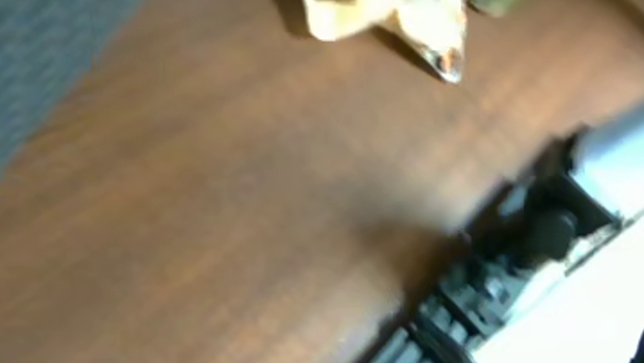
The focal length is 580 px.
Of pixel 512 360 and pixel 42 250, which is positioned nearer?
pixel 42 250

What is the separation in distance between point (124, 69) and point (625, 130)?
0.43 meters

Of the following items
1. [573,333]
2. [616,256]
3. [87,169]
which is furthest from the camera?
[616,256]

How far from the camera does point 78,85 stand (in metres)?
0.53

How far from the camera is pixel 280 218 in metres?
0.54

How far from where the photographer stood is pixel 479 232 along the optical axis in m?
0.60

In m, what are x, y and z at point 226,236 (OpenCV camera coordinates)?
(-0.083, 0.047, 0.515)

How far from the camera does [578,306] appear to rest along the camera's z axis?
0.61 meters

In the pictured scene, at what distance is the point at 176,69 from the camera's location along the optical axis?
22.39 inches

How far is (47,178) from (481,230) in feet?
1.34

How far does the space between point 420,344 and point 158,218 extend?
25.1 cm

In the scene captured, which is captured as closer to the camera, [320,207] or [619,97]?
[320,207]

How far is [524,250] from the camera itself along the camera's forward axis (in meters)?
0.52

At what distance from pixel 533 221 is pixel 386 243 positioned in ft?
0.48

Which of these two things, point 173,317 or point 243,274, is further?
point 243,274

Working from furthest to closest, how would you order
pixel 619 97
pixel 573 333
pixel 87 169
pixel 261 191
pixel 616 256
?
pixel 619 97, pixel 616 256, pixel 573 333, pixel 261 191, pixel 87 169

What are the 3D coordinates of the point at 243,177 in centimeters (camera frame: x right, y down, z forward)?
(-7.3, -0.5, 54.5)

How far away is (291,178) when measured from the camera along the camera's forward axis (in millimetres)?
561

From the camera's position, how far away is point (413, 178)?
0.61 metres

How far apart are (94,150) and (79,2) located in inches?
6.23

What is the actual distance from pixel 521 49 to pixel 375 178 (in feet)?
1.04

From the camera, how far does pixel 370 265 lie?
1.803 ft

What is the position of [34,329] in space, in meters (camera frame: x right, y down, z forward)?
(-0.210, 0.108, 0.436)
